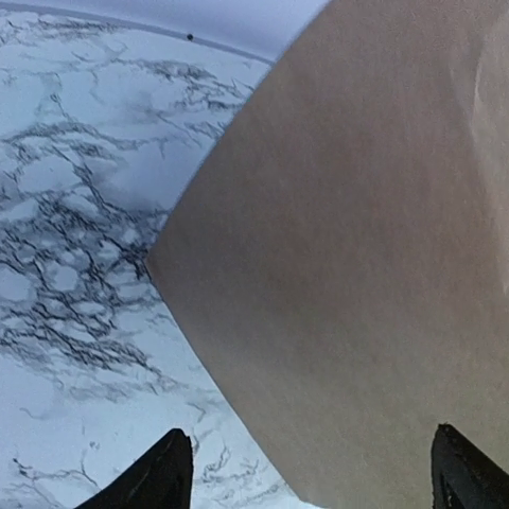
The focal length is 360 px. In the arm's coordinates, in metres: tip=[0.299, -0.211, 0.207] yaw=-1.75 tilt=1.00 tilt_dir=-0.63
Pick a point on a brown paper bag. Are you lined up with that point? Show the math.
Brown paper bag: pixel (399, 253)
Spot straight below the gripper: (166, 421)
Error right in the picture ≈ 0.028 m
Error up in the picture ≈ 0.062 m
Picture right, in the arm's axes = (cos(yaw), sin(yaw)) = (cos(-1.75), sin(-1.75)) = (-0.178, -0.984)
Picture up, in the arm's axes = (-sin(yaw), cos(yaw)) = (0.984, -0.178)
Move = error right × picture right + error up × picture up = 0.028 × (-0.178, -0.984) + 0.062 × (0.984, -0.178) = (0.056, -0.039) m
Goal = tip + move = (0.299, -0.211) + (0.056, -0.039) = (0.355, -0.250) m
Length of the move = √(0.056² + (-0.039)²) = 0.068 m
Lined up (within 0.02 m)? 0.068 ≥ 0.02, so no
